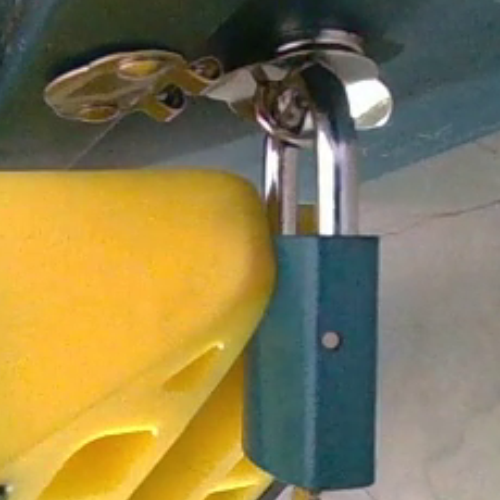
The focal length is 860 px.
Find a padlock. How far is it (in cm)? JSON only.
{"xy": [309, 390], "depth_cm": 8.3}
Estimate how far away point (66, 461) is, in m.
0.086
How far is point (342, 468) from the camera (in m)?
0.083
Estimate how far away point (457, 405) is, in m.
0.142
